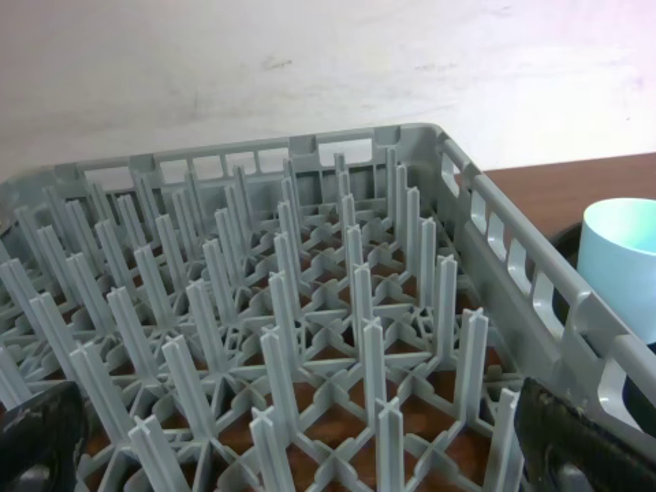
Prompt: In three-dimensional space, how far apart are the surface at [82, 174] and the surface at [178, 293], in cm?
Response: 23.1 cm

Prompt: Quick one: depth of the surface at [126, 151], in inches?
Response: 23.3 in

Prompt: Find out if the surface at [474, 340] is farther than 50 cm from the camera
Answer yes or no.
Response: No

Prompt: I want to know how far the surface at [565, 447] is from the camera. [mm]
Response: 81 mm

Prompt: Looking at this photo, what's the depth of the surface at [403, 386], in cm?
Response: 28.8 cm

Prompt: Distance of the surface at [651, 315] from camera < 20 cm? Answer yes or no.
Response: No

